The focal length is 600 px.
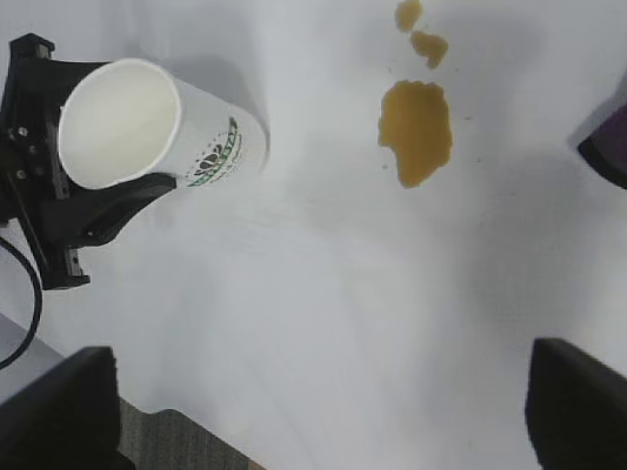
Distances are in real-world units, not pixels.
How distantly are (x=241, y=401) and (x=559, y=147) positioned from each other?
0.955 ft

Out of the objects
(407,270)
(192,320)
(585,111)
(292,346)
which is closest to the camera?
(585,111)

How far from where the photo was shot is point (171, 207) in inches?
20.16

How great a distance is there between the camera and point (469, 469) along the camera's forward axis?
342 millimetres

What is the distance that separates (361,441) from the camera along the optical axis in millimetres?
389

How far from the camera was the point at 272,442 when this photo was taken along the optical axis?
17.32 inches

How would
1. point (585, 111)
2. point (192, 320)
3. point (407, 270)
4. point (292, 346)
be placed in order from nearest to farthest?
point (585, 111) → point (407, 270) → point (292, 346) → point (192, 320)

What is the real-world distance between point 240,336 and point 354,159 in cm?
16.7

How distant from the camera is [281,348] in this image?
0.43m

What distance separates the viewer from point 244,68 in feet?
1.49

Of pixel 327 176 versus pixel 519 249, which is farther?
pixel 327 176

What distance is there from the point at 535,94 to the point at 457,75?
1.87 inches

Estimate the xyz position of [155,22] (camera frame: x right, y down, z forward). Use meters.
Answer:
(-0.136, -0.183, 0.522)

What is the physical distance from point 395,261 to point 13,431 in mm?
302

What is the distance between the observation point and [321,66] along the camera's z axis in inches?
15.98

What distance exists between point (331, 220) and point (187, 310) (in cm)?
16.8

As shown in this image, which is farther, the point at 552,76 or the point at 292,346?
the point at 292,346

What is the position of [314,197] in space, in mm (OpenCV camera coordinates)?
(1, -25, 411)

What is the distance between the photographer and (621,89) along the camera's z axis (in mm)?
289

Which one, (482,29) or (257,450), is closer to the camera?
(482,29)

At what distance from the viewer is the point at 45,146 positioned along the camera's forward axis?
376 millimetres

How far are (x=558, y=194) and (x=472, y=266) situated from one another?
6.0cm

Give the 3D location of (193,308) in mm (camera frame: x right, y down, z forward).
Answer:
(-99, 60, 496)
